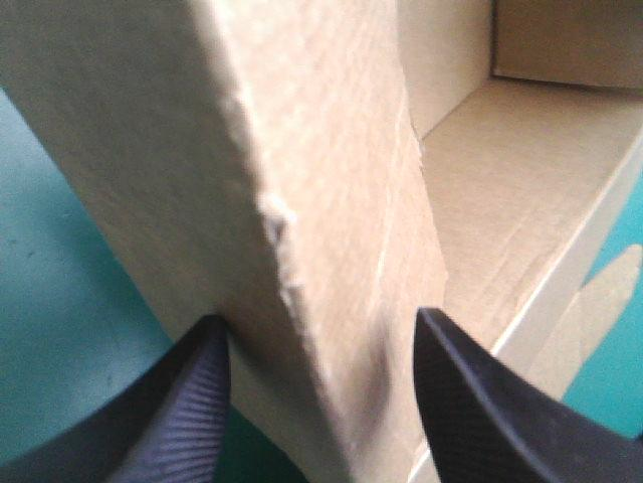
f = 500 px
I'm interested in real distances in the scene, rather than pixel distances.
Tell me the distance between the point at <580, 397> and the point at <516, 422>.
18 in
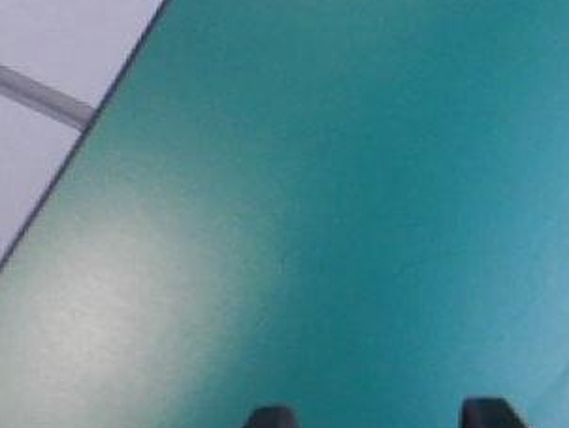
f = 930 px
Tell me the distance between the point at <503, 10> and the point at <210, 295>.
6 in
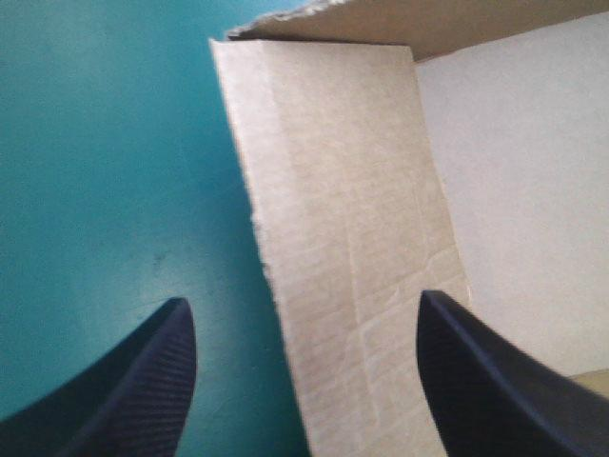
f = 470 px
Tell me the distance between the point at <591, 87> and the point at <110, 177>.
10 in
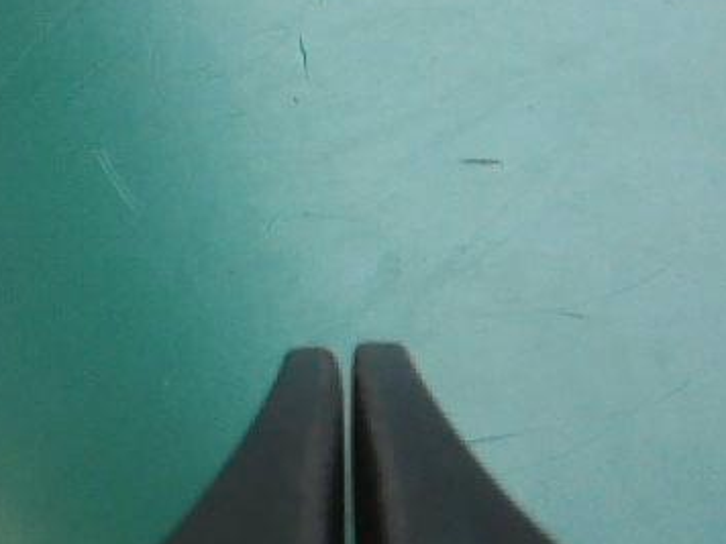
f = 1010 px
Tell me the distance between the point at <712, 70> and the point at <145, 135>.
5 in
